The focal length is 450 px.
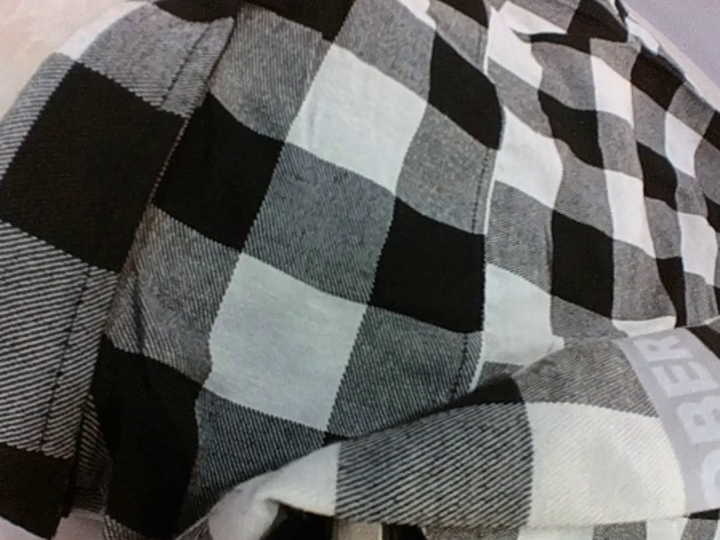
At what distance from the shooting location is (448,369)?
138mm

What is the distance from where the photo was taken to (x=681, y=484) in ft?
0.28

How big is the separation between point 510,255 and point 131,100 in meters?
0.14

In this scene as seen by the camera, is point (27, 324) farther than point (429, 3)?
No

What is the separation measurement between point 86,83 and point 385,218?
95mm

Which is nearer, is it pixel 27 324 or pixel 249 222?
pixel 27 324

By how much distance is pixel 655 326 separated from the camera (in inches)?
7.18

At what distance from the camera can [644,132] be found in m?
0.24

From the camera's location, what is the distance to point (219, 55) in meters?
0.10

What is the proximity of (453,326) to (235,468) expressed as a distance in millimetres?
79

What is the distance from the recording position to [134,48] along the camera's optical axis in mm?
89

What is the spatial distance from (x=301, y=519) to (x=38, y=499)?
5.5 cm

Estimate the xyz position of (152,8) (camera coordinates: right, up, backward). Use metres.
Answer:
(-0.057, 0.072, -0.102)

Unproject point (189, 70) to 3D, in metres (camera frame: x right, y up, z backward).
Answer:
(-0.041, 0.048, -0.097)

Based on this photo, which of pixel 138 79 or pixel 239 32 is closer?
pixel 138 79

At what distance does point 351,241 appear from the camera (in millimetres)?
137

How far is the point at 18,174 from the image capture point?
6.8 cm

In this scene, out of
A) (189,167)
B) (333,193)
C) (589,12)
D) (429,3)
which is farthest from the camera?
(589,12)

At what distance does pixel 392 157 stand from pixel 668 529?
0.19 meters

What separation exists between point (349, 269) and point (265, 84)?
6.4 centimetres

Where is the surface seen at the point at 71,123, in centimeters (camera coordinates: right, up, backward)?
(-5.9, 3.0, -7.7)

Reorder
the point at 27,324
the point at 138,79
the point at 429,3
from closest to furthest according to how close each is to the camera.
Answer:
the point at 27,324, the point at 138,79, the point at 429,3

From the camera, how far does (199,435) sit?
0.10 meters
